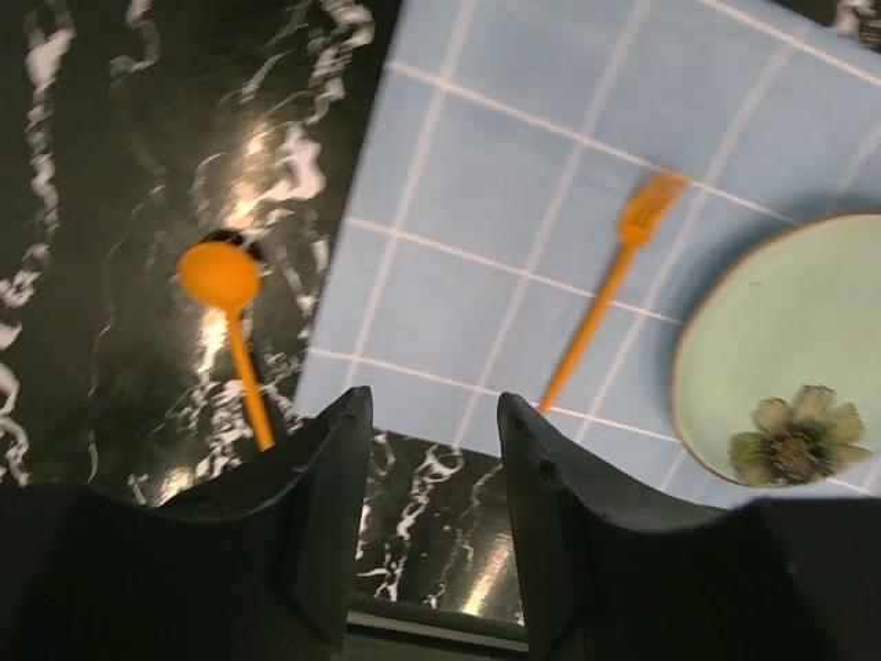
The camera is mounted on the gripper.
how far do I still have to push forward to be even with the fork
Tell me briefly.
That'd be 178 mm.

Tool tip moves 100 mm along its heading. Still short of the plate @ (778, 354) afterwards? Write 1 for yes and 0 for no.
1

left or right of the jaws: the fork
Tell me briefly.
Looks like right.

